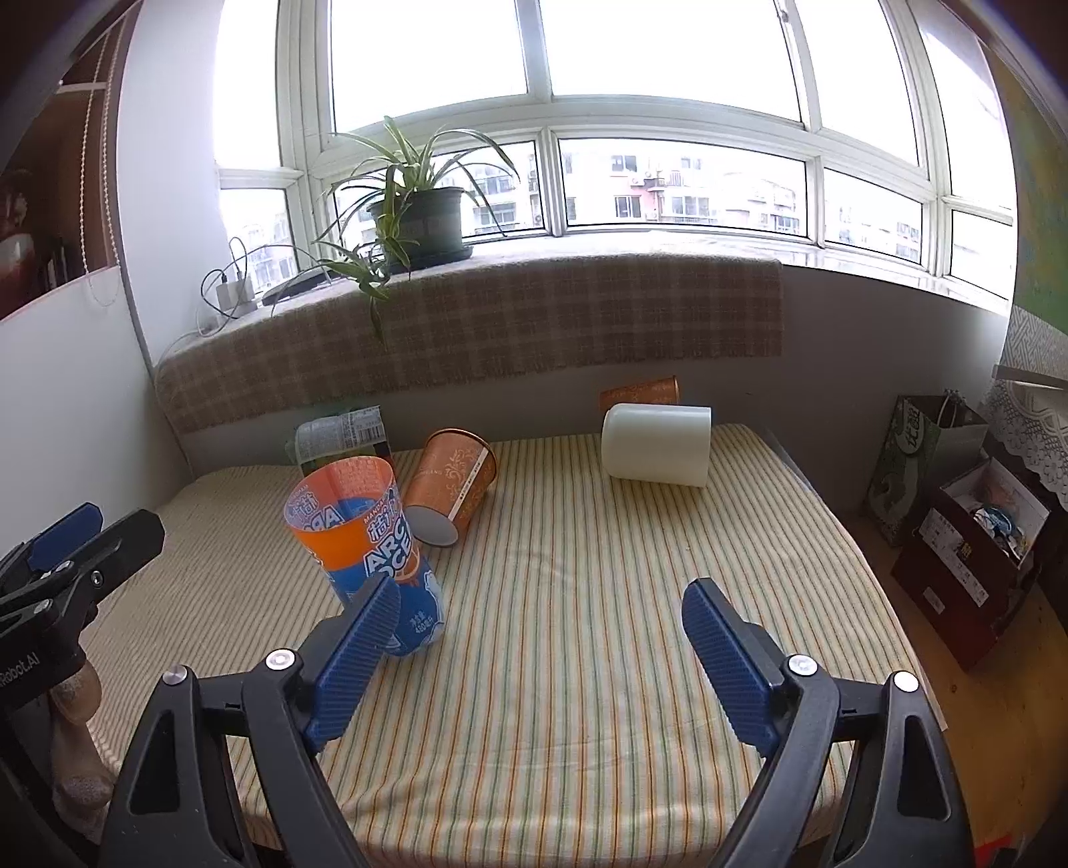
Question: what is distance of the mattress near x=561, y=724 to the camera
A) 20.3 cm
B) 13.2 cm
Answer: A) 20.3 cm

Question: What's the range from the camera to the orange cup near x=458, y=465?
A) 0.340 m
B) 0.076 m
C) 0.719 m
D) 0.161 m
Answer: A) 0.340 m

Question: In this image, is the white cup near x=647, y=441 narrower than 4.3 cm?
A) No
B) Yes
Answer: A) No

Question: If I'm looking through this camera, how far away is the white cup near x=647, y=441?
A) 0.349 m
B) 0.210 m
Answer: A) 0.349 m

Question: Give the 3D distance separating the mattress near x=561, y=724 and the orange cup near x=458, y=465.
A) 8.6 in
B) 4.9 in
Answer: A) 8.6 in

